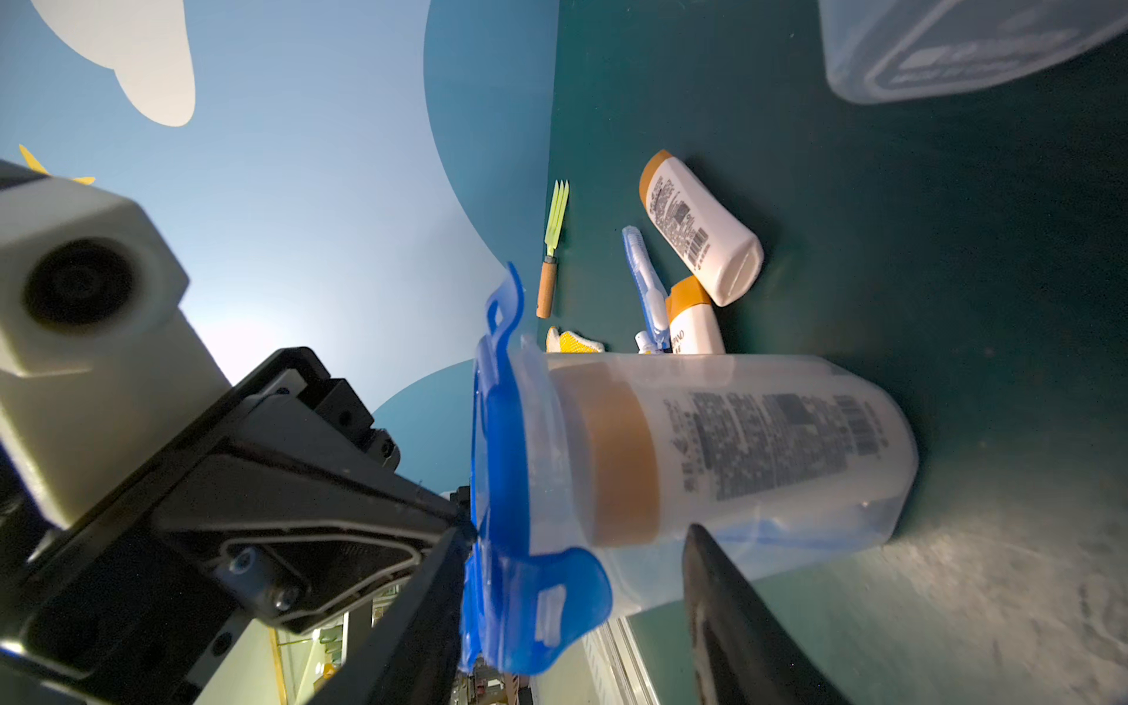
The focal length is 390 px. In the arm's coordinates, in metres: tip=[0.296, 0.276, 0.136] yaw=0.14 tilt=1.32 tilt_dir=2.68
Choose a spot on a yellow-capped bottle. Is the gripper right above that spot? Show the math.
Yellow-capped bottle: at (732, 445)
Spot straight below the gripper: (567, 555)
Gap right in the picture ≈ -0.004 m
Gap up in the picture ≈ 0.022 m
Picture right, in the arm's axes = (cos(yaw), sin(yaw)) = (cos(0.14), sin(0.14)) = (0.990, 0.140)
Picture up, in the arm's axes = (-sin(yaw), cos(yaw)) = (-0.140, 0.990)
Move = gap right × picture right + gap up × picture up = -0.004 × (0.990, 0.140) + 0.022 × (-0.140, 0.990) = (-0.007, 0.021) m
Target = tip + move = (0.296, 0.276) + (-0.007, 0.021) = (0.289, 0.297) m
Length of the move = √((-0.007)² + 0.021²) = 0.022 m
Lined up (within 0.02 m)? 0.022 ≥ 0.02, so no
